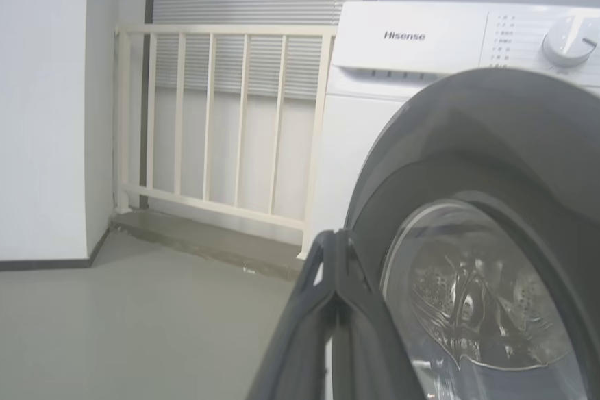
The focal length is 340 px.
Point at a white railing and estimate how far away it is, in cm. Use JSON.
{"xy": [250, 30], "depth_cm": 129.0}
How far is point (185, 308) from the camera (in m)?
1.08
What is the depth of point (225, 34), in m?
1.34
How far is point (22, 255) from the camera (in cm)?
115.3
